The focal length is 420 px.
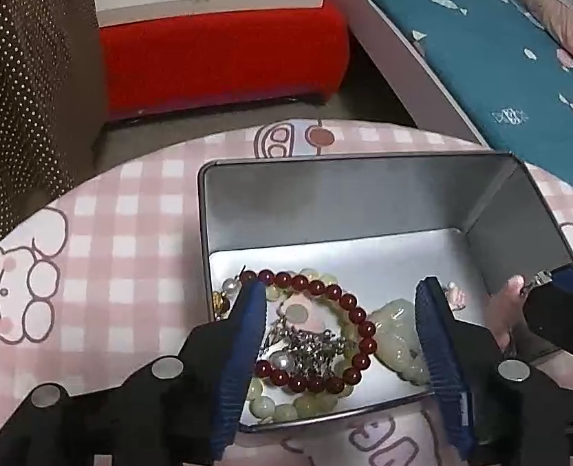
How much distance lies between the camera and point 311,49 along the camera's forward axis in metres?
1.123

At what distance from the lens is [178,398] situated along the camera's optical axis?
7.9 centimetres

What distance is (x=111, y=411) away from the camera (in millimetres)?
77

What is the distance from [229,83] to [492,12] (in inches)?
32.59

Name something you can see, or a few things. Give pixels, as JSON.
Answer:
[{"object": "red bead bracelet", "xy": [336, 334]}]

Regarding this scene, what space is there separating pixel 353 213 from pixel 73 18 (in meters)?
0.779

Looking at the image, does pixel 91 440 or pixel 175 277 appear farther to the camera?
pixel 175 277

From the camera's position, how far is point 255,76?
3.737 ft

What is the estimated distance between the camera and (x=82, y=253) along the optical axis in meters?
0.201

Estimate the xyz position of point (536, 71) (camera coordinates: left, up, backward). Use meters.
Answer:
(-0.638, 0.406, -0.901)

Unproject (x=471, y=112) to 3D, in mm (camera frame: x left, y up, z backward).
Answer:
(-374, 241, -782)

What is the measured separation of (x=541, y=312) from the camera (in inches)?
4.58

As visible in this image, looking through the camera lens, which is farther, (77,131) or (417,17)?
(417,17)

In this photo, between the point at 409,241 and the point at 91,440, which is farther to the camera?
the point at 409,241

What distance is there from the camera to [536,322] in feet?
0.387

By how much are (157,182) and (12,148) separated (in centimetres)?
46.7

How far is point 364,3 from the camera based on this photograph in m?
1.046

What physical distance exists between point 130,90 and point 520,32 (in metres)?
1.126
